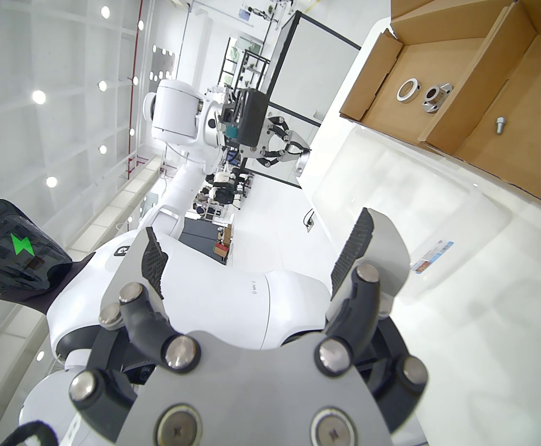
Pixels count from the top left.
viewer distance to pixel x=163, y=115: 34 centimetres
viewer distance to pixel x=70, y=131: 448 centimetres
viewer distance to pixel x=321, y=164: 73 centimetres
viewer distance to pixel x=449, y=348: 25 centimetres
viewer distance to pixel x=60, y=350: 33 centimetres
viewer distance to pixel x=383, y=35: 46 centimetres
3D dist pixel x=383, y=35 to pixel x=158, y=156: 779 centimetres
